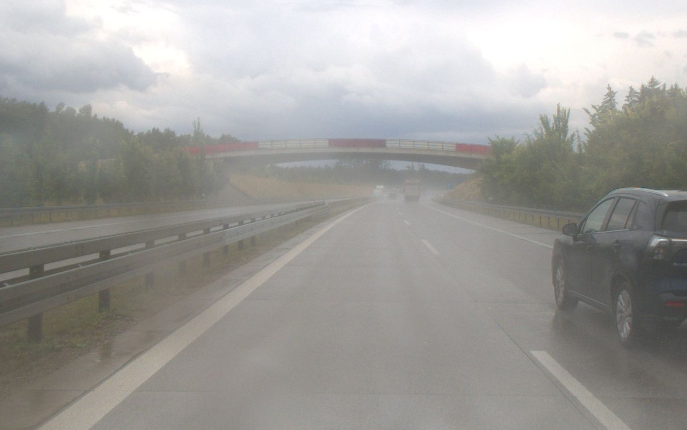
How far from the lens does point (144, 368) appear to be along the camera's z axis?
22.2 feet

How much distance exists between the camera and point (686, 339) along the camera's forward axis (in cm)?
631

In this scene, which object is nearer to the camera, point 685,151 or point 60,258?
point 60,258

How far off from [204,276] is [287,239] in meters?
10.7

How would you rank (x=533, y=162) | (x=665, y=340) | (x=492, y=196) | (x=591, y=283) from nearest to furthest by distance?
(x=665, y=340) → (x=591, y=283) → (x=533, y=162) → (x=492, y=196)

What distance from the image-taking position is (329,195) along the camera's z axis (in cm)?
5122

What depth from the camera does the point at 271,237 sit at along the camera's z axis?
84.8 ft

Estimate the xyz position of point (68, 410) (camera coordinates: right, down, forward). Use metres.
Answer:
(-1.85, 1.25, 5.38)

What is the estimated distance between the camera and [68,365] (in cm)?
703

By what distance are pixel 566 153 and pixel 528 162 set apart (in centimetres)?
1003

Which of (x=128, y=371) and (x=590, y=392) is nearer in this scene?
(x=590, y=392)

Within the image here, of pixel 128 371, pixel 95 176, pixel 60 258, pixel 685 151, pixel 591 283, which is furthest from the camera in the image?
pixel 95 176

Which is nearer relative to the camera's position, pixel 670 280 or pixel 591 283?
pixel 670 280

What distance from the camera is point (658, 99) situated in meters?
32.5

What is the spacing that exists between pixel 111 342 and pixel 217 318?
1.59 m

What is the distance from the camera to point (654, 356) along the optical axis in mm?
6383

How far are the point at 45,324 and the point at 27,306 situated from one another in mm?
2593

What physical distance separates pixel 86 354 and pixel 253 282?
575 cm

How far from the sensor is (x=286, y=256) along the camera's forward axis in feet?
59.7

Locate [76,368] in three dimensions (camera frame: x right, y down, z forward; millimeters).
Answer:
(-2358, 1294, 7049)

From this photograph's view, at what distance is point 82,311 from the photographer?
1031cm

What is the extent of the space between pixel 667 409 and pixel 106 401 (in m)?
4.04

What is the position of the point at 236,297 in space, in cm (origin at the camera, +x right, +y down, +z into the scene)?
(-153, 113, 1127)
